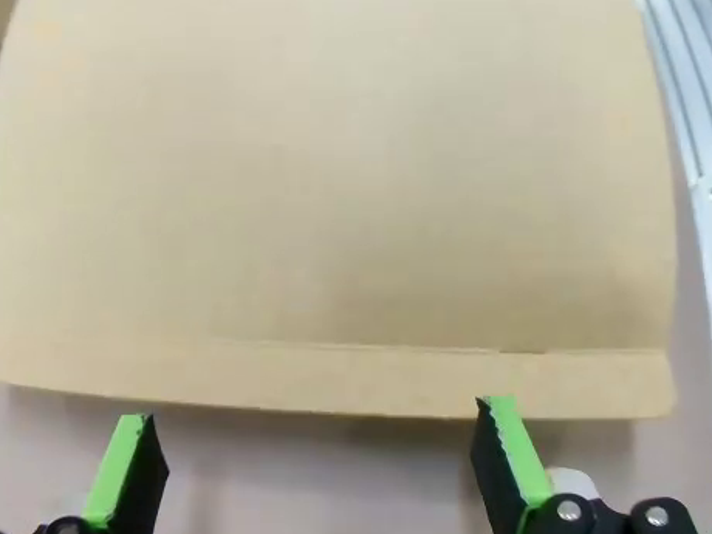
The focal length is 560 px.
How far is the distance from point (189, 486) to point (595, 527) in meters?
0.141

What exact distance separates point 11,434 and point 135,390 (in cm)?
8.6

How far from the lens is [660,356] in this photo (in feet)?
0.509

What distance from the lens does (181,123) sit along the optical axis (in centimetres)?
17.1

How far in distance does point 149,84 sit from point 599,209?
15.0cm

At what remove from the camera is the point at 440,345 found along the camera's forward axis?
6.43 inches

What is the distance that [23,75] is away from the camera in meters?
0.177

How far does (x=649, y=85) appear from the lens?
16.4 cm

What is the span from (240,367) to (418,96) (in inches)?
3.86

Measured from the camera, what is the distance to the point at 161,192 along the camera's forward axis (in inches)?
6.71

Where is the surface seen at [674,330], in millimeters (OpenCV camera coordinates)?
(124, 24, 194)

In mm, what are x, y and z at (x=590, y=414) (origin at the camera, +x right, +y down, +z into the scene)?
(66, 41, 145)

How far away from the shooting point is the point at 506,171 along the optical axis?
0.528ft

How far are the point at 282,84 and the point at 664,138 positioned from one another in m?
0.125

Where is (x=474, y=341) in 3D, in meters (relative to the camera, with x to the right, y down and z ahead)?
(0.035, 0.022, 0.163)

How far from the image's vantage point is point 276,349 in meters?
0.165

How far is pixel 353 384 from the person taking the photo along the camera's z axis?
0.514ft

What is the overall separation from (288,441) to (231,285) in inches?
2.37
